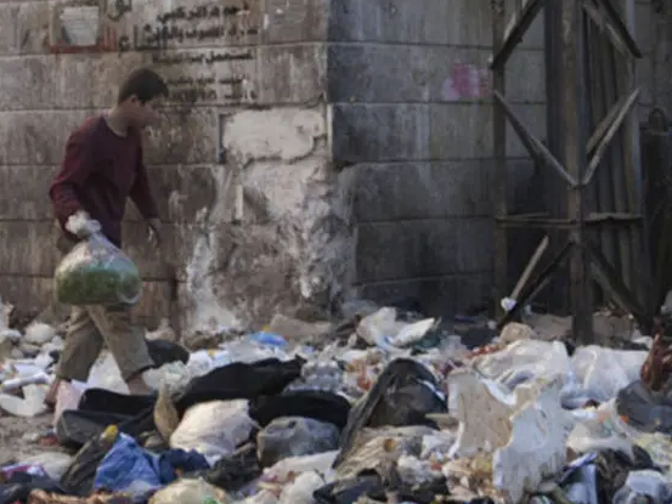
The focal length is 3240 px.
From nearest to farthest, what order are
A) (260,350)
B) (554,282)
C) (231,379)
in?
(231,379) → (260,350) → (554,282)

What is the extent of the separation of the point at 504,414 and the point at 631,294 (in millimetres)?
7635

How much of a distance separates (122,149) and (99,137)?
0.81ft

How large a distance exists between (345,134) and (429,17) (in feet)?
4.64

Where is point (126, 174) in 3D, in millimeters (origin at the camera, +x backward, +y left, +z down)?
(-16861, 1086, -404)

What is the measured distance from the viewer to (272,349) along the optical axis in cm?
1851

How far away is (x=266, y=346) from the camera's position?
61.0 ft

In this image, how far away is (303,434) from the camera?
44.2ft

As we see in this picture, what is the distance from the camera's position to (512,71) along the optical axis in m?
21.5

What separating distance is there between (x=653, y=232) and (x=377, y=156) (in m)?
2.48

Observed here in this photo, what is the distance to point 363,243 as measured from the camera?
1978 cm

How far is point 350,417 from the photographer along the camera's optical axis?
13.8 meters

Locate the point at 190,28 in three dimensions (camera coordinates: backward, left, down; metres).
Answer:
(-20.19, 0.91, -1.39)

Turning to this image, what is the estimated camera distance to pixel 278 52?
1950 cm

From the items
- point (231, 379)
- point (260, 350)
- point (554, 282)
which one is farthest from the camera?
point (554, 282)

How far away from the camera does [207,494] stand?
38.5 feet

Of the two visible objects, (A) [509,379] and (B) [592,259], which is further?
(B) [592,259]

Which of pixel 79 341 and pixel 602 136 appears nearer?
pixel 79 341

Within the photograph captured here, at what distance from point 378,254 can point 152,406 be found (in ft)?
16.1

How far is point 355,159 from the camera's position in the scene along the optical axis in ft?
63.7

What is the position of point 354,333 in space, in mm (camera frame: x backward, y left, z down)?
(-19139, -108, 480)

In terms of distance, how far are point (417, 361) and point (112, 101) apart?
5.74 meters

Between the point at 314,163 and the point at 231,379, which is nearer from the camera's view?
the point at 231,379
